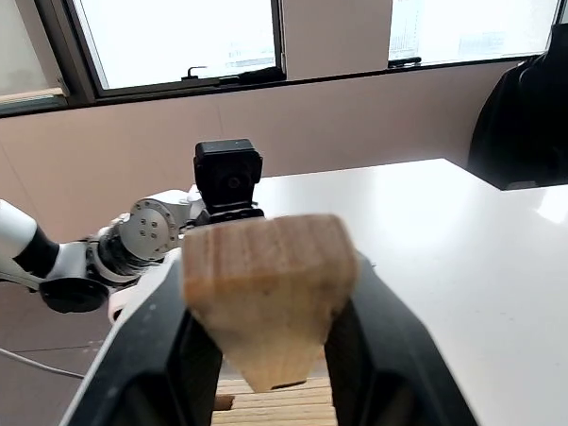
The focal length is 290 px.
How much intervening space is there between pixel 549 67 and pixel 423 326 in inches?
61.15

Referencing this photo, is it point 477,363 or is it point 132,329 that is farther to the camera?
point 477,363

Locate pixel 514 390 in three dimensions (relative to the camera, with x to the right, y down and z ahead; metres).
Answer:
(0.239, 0.184, 0.288)

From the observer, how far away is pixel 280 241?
6.7cm

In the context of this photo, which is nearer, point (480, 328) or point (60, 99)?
point (480, 328)

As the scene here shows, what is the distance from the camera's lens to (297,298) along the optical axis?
66 millimetres

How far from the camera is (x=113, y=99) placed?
1.360m

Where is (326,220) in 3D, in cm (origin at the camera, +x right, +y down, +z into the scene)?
(1.1, 0.2, 7.3)

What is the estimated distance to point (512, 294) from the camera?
1.317 feet

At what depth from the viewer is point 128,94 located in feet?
4.605

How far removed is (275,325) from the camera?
0.073 metres

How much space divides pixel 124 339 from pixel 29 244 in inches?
13.51

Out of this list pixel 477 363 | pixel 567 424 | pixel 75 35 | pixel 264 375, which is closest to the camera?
pixel 264 375

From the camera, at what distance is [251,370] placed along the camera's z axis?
93 millimetres

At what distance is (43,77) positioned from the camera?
135.8 centimetres

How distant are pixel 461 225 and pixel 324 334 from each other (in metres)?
0.593

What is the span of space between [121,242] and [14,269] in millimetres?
107

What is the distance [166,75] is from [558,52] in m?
1.646

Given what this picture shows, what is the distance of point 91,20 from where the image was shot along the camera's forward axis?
131.5 cm

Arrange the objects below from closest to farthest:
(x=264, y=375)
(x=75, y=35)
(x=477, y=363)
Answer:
1. (x=264, y=375)
2. (x=477, y=363)
3. (x=75, y=35)

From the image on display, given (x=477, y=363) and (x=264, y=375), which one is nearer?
(x=264, y=375)

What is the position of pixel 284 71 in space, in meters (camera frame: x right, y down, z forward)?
(0.002, -0.653, 1.363)

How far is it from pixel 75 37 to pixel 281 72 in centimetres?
93.4
